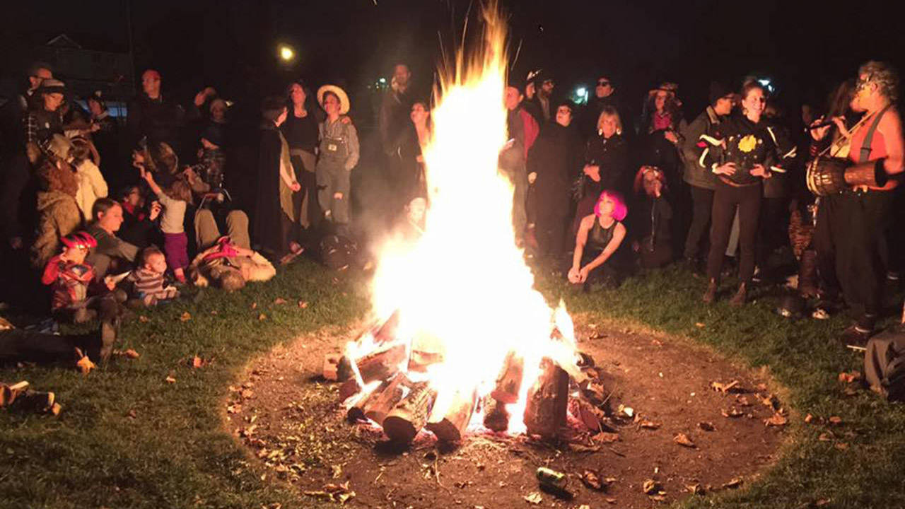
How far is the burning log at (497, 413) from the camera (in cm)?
644.1
